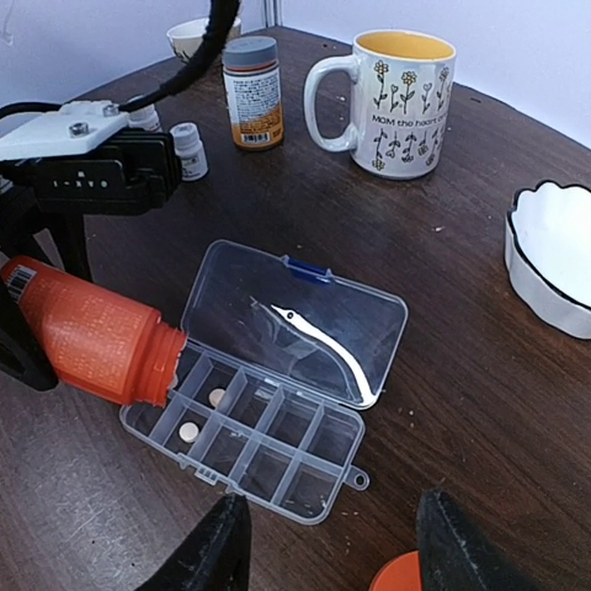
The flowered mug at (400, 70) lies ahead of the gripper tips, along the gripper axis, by 10.4 inches.
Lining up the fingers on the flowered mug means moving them 2.1 inches right and 5.0 inches up.
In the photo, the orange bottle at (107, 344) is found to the left of the gripper.
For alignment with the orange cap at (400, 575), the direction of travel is right.
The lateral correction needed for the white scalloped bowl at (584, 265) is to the right.
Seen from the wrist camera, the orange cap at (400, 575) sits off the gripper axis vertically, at 4.4 inches down.
